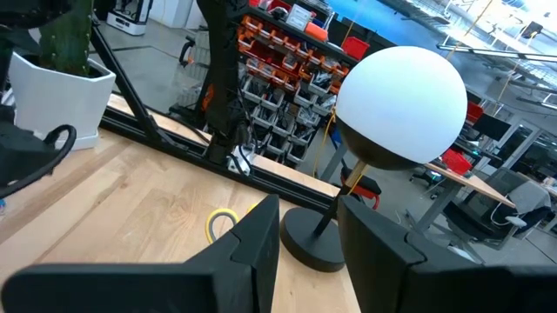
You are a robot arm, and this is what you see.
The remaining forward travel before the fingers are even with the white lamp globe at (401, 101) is 30.5cm.
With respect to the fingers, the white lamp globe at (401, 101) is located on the right.
